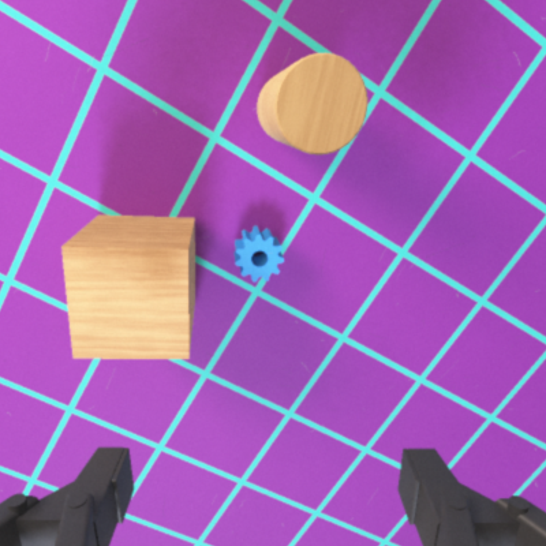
Input: What is the distance between the camera and the gear at x=261, y=261? In centimeters, please. Roughly is fine.
Output: 24 cm
Input: Tell which is farther away: the cylinder at x=314, y=104 or the block at x=131, y=287.
Output: the block
Input: What distance is point x=489, y=419 from the camera at? In centimeters, please. Roughly is fine.
Output: 30 cm
Input: Please determine how far apart the block at x=131, y=287 and the gear at x=261, y=261 are. In centimeters, please. Roughly is fine.
Output: 7 cm
